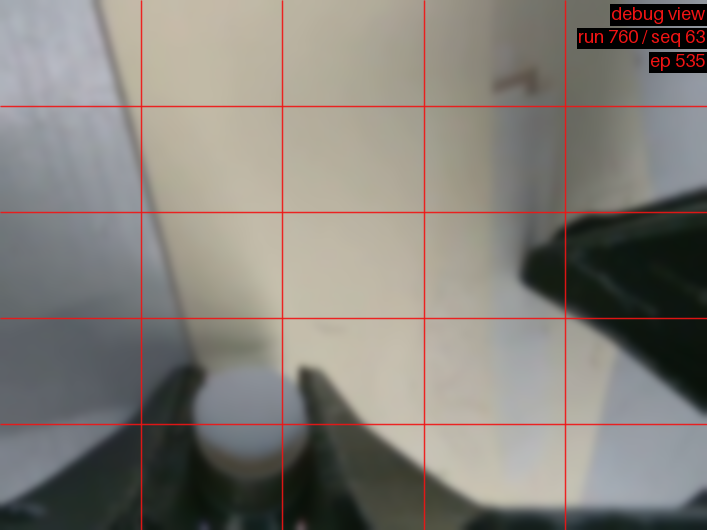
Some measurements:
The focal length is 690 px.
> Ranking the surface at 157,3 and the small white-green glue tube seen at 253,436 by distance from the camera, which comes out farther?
The surface at 157,3.
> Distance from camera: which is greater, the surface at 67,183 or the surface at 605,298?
The surface at 605,298.
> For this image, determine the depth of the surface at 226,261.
148 millimeters.
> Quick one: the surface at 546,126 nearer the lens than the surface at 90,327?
No.
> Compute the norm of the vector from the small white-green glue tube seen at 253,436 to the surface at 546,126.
134 millimeters.
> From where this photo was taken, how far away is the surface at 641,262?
178 millimeters.
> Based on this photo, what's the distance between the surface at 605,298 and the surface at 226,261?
101 millimeters.
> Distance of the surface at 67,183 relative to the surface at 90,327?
30 millimeters.
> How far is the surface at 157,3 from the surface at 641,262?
128 millimeters.
